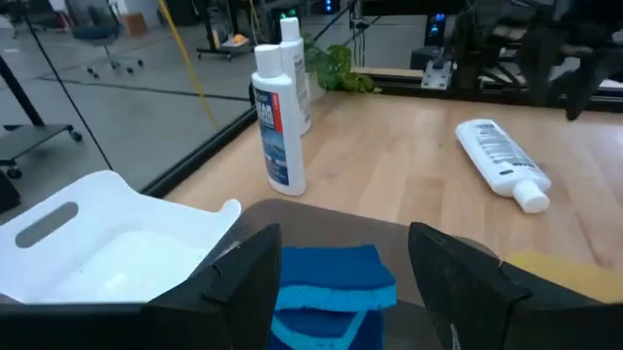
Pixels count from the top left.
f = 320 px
<question>Check: the white cap at (x=532, y=200) lies to the left of the end effector? Write 1 for yes and 0 for no.</question>
<answer>0</answer>
<question>Would the jaws have to travel up or down in the wrist-cam image to be aimed directly at the blue sponge at (x=336, y=278)?</question>
<answer>down</answer>
<question>Test item: indicate whether the white bottle at (x=516, y=179) is located left or right of the gripper.</question>
<answer>right</answer>
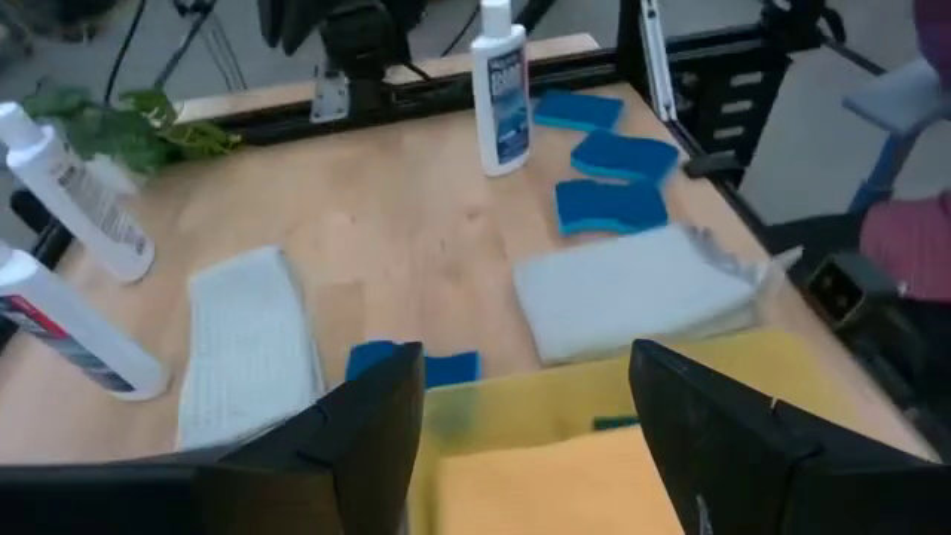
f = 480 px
<question>Check: the orange cloth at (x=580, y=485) lies to the left of the end effector? Write 1 for yes and 0 for no.</question>
<answer>0</answer>
<question>Would the jaws have to travel up or down in the wrist-cam image to be aimed directly at the orange cloth?</question>
<answer>down</answer>
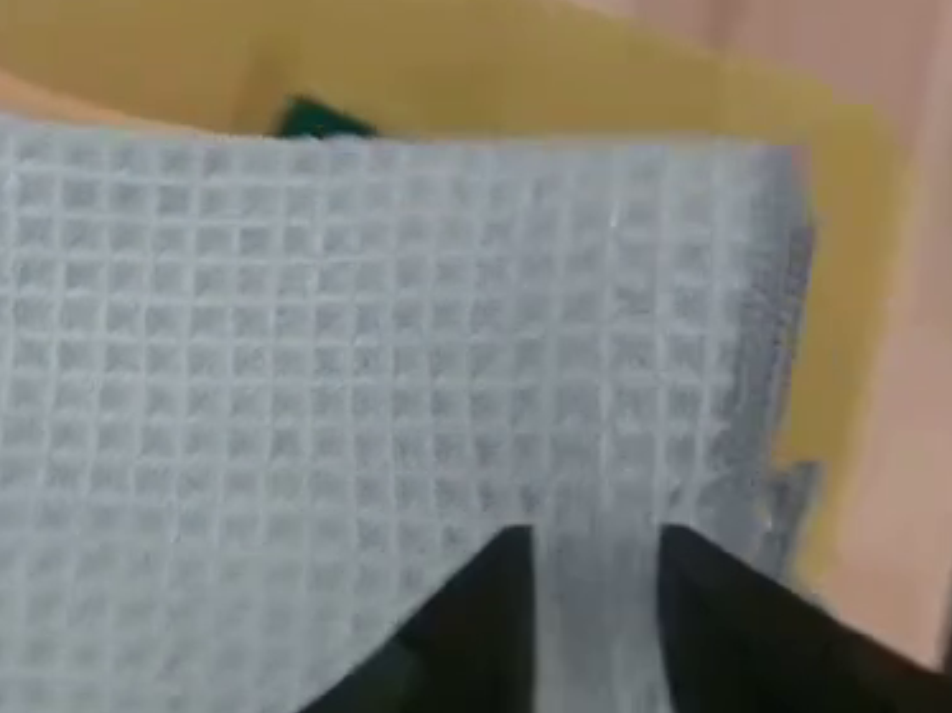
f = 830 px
<question>Check: the cloth at (x=141, y=388) lies to the left of the end effector? Write 1 for yes and 0 for no.</question>
<answer>1</answer>
<question>Would the jaws have to travel up or down in the wrist-cam image to be aimed directly at the cloth at (x=141, y=388)?</question>
<answer>up</answer>
